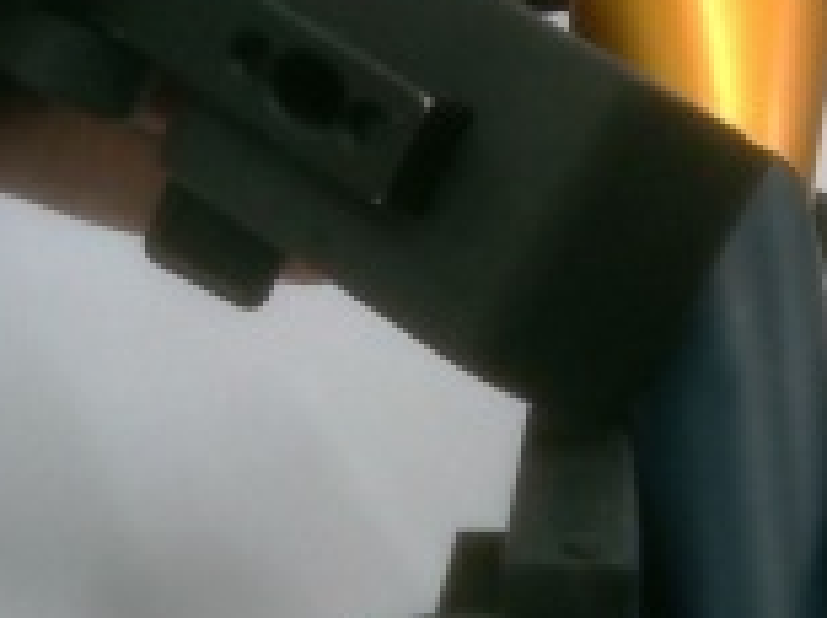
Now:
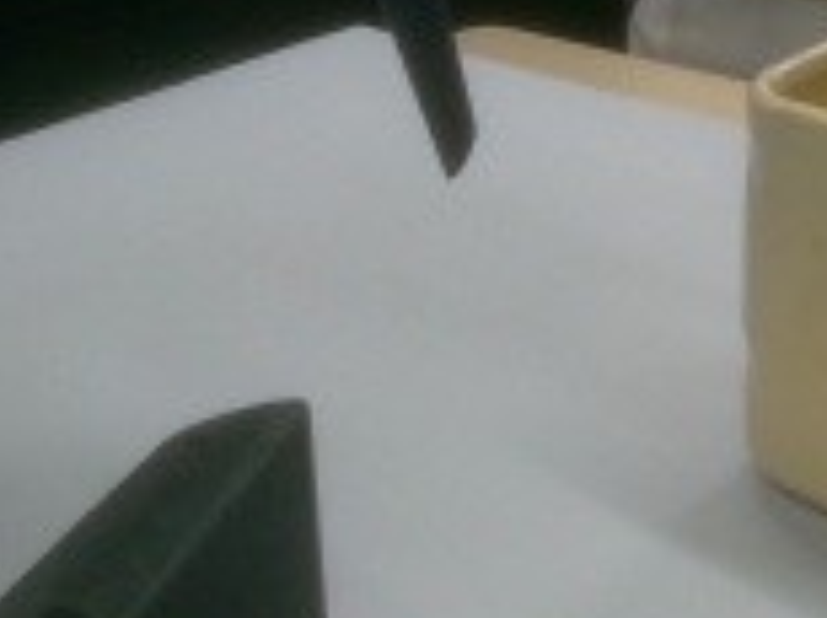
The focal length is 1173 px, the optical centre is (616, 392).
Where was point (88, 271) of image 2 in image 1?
hidden
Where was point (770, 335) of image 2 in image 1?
out of view
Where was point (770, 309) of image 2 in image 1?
out of view
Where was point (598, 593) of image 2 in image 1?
out of view
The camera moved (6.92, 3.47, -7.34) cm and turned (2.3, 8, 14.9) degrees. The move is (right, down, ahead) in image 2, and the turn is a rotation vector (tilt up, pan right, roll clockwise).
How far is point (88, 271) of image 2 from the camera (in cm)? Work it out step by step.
Same point in image 1: hidden, so can't triangulate
Depth ≈ 44.8 cm
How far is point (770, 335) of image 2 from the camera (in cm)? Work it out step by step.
Same point in image 1: out of view, so can't triangulate
Depth ≈ 28.4 cm
